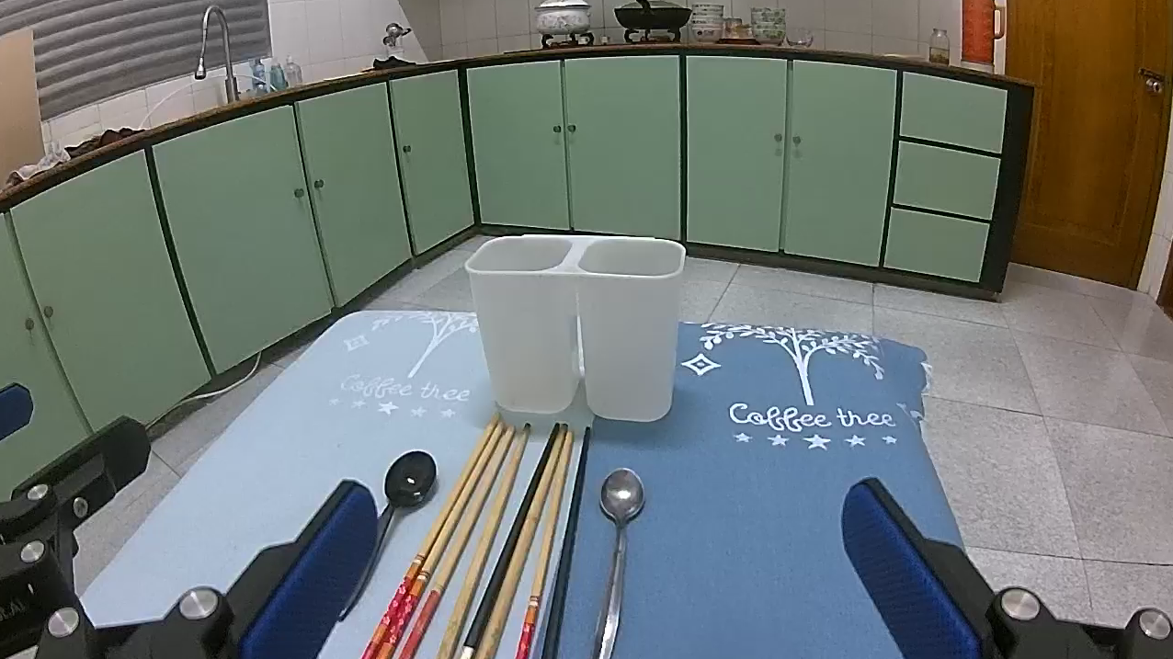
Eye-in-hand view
Would shifting the black spoon at (412, 473) a little to the right in the picture bring it closer to the metal spoon at (620, 498) there?
=> yes
With a barrier placed midway between the black spoon at (412, 473) and the metal spoon at (620, 498), which side of it in the image, left or right, would the arm reach to grab the black spoon at (412, 473)?
=> left
